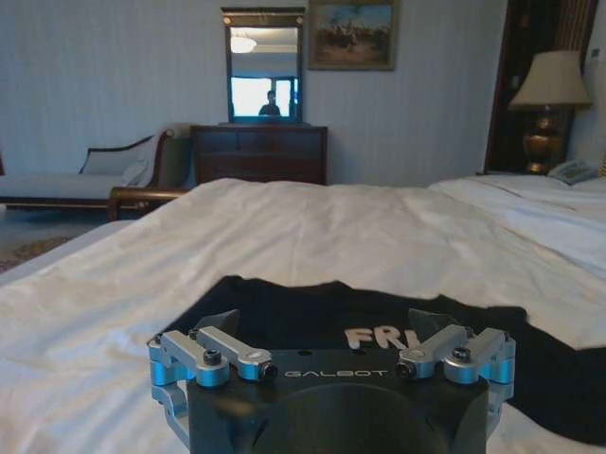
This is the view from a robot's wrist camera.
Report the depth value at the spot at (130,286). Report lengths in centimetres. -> 64.7 cm
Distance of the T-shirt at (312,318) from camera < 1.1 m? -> yes
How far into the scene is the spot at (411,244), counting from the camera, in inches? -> 35.1 in
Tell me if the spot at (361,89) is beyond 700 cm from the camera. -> no
